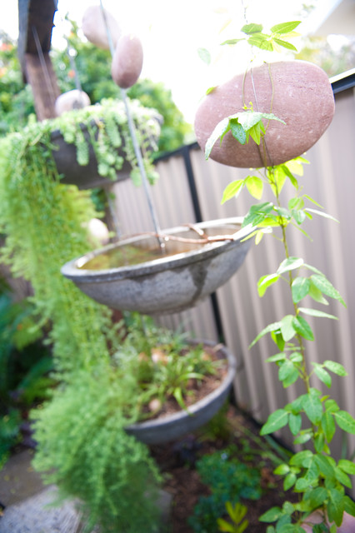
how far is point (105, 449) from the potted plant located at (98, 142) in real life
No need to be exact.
Approx. 78 centimeters

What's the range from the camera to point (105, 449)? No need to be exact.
Approx. 104 centimeters

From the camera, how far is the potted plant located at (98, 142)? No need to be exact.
Approx. 96 centimeters

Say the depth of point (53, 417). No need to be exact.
Approx. 118 centimeters

